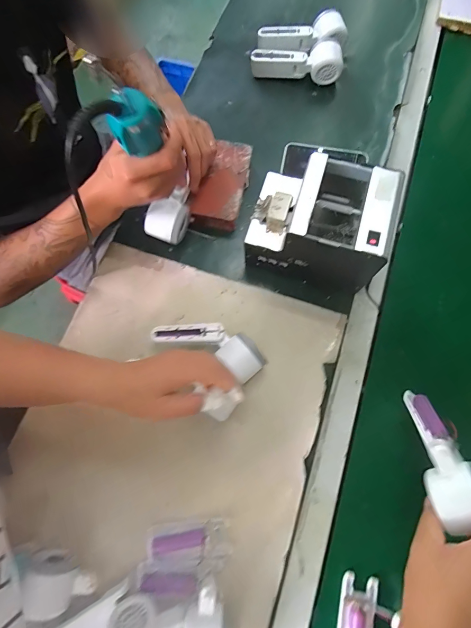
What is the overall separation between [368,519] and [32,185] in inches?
27.62

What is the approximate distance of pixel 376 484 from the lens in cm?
48.9

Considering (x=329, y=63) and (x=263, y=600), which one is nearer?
(x=263, y=600)

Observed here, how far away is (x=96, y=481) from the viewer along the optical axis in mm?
503

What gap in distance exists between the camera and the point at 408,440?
1.631 feet

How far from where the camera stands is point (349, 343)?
525 millimetres

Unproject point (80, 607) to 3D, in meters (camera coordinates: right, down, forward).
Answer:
(-0.180, 0.336, 0.437)

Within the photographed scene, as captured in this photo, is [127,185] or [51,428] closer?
[127,185]

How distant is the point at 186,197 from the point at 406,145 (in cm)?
40.5

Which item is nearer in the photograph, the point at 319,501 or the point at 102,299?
the point at 319,501

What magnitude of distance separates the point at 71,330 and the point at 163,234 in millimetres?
200

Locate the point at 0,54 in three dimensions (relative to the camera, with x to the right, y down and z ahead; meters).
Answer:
(-0.323, -0.358, 0.449)

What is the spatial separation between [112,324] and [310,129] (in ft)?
1.57

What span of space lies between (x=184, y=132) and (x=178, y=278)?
0.712 feet

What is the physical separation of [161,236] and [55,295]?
80.0cm

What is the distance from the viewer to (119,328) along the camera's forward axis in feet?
1.74

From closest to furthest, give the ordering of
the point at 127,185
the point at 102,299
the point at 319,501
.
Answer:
the point at 127,185 < the point at 319,501 < the point at 102,299

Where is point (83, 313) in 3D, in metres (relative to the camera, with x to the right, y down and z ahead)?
(-0.232, -0.005, 0.535)

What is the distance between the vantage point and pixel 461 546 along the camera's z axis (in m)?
0.33

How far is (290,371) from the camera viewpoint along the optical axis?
0.53 meters

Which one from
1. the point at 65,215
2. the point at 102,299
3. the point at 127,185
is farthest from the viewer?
the point at 102,299

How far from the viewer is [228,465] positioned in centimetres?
50.7

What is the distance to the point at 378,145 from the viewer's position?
1.897ft
